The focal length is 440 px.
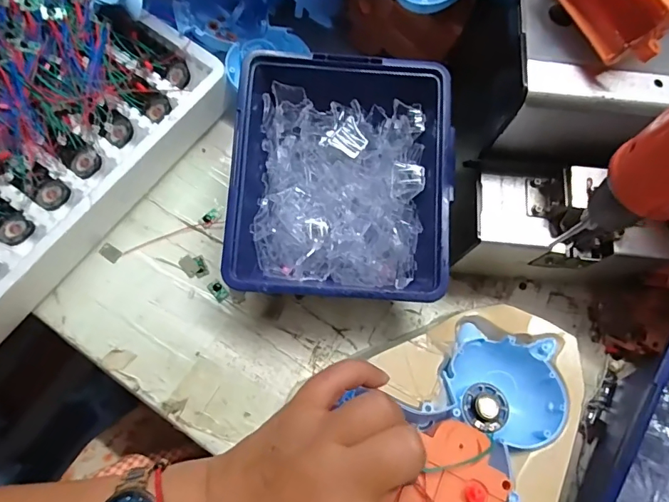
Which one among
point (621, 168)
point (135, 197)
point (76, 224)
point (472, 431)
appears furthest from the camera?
point (135, 197)

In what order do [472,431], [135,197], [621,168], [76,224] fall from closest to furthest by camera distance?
[621,168]
[472,431]
[76,224]
[135,197]

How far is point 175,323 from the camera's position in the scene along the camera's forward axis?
0.319 meters

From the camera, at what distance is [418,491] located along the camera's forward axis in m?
0.234

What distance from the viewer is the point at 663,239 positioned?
27.5cm

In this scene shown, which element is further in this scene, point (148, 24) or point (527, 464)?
point (148, 24)

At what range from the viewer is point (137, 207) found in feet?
1.135

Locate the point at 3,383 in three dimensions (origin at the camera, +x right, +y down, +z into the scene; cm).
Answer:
(-70.2, 28.0, 93.9)

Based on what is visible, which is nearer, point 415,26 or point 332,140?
point 332,140

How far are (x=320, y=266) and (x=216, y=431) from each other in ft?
0.430

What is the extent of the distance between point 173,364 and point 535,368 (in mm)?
244

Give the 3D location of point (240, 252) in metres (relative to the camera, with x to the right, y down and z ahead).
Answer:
(-0.061, 0.001, 0.288)

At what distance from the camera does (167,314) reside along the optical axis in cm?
32.1

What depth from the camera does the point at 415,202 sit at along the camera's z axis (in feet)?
1.024

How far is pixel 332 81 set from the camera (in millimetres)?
321

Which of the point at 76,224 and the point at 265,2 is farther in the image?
the point at 265,2

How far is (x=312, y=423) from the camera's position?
8.42 inches

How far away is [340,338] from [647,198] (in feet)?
0.695

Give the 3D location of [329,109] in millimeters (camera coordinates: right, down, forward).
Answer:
(-4, -105, 329)

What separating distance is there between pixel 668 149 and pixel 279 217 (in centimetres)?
22.3

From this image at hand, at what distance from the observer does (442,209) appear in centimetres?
29.3

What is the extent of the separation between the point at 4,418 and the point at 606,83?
117.2 centimetres

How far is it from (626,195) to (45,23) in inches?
15.22
